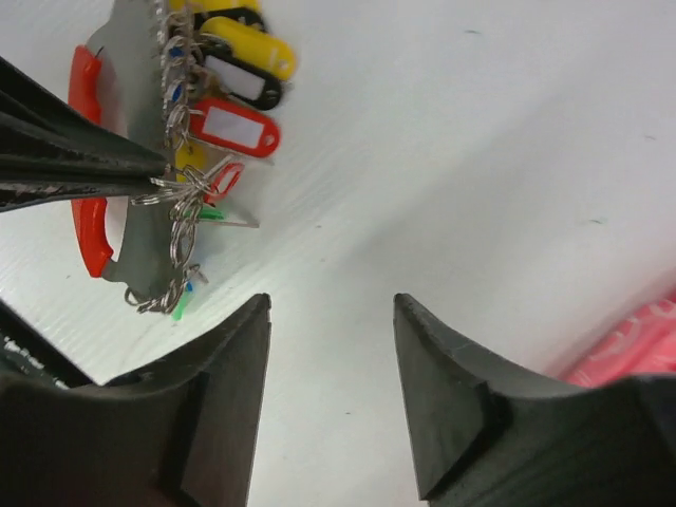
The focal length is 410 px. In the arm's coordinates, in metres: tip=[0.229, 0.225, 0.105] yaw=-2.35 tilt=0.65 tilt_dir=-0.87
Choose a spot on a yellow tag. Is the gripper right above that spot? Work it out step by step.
Yellow tag: pixel (261, 50)
Spot straight below the gripper: (322, 243)
Offset right in the image ≈ -0.030 m
Offset up in the image ≈ 0.103 m
Image right, in the arm's axes = (cos(yaw), sin(yaw)) = (cos(-2.35), sin(-2.35)) = (-0.703, -0.711)
Image up, in the arm's axes = (-sin(yaw), cos(yaw)) = (0.711, -0.703)
Move = offset right · image right + offset up · image up = -0.030 · (-0.703, -0.711) + 0.103 · (0.711, -0.703) = (0.094, -0.051) m
Goal = tip + move = (0.229, 0.225) + (0.094, -0.051) = (0.323, 0.174) m
Length of the move = √(0.094² + (-0.051)²) = 0.107 m
Lined up (within 0.02 m)? 0.107 ≥ 0.02, so no
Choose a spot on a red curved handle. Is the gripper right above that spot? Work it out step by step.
Red curved handle: pixel (88, 210)
Spot straight below the gripper: (322, 243)
Offset right in the image ≈ -0.117 m
Offset up in the image ≈ 0.025 m
Image right, in the arm's axes = (cos(yaw), sin(yaw)) = (cos(-2.35), sin(-2.35)) = (-0.703, -0.711)
Image up, in the arm's axes = (-sin(yaw), cos(yaw)) = (0.711, -0.703)
Move = offset right · image right + offset up · image up = -0.117 · (-0.703, -0.711) + 0.025 · (0.711, -0.703) = (0.100, 0.066) m
Goal = tip + move = (0.229, 0.225) + (0.100, 0.066) = (0.329, 0.291) m
Length of the move = √(0.100² + 0.066²) = 0.120 m
Lined up (within 0.02 m)? 0.120 ≥ 0.02, so no
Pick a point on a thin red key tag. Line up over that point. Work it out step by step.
Thin red key tag: pixel (224, 124)
Spot straight below the gripper: (322, 243)
Offset right in the image ≈ -0.050 m
Offset up in the image ≈ 0.067 m
Image right, in the arm's axes = (cos(yaw), sin(yaw)) = (cos(-2.35), sin(-2.35)) = (-0.703, -0.711)
Image up, in the arm's axes = (-sin(yaw), cos(yaw)) = (0.711, -0.703)
Move = offset right · image right + offset up · image up = -0.050 · (-0.703, -0.711) + 0.067 · (0.711, -0.703) = (0.083, -0.012) m
Goal = tip + move = (0.229, 0.225) + (0.083, -0.012) = (0.312, 0.213) m
Length of the move = √(0.083² + (-0.012)²) = 0.084 m
Lined up already (within 0.02 m)? 0.084 ≥ 0.02, so no
